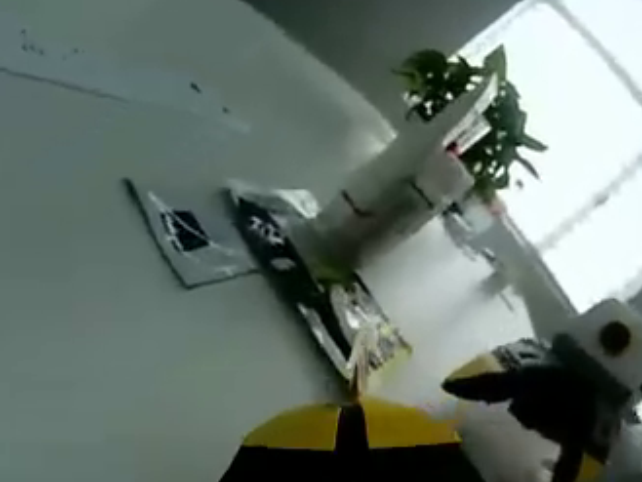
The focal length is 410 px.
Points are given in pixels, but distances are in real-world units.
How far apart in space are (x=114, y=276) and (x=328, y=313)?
0.149 m

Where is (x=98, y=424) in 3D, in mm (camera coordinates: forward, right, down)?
(108, -70, 59)

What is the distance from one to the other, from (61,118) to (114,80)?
7.5cm

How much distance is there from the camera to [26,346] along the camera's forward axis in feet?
0.337

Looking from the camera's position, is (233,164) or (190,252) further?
(233,164)

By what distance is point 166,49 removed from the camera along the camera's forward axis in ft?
1.109

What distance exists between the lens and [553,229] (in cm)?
212.7

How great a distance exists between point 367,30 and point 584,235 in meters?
1.798

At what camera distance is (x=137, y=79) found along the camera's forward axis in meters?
0.264

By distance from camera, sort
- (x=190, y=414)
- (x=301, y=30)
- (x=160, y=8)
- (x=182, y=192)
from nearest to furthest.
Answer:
1. (x=190, y=414)
2. (x=182, y=192)
3. (x=160, y=8)
4. (x=301, y=30)

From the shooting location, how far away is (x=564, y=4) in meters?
1.868

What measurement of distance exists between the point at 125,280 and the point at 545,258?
2.439 m

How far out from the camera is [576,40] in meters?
1.886

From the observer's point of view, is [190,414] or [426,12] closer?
[190,414]

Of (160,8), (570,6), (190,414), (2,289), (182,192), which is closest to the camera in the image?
(2,289)

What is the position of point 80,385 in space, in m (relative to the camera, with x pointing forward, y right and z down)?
(0.111, -0.077, 0.047)

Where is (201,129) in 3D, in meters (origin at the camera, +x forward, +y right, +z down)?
(0.297, -0.091, -0.083)

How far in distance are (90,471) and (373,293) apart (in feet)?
0.948

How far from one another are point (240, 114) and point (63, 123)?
22.9 centimetres

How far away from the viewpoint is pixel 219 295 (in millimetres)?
200

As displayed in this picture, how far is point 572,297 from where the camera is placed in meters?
2.128

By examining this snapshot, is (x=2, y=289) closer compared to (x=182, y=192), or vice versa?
(x=2, y=289)

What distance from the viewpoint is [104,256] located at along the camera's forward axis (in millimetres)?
154
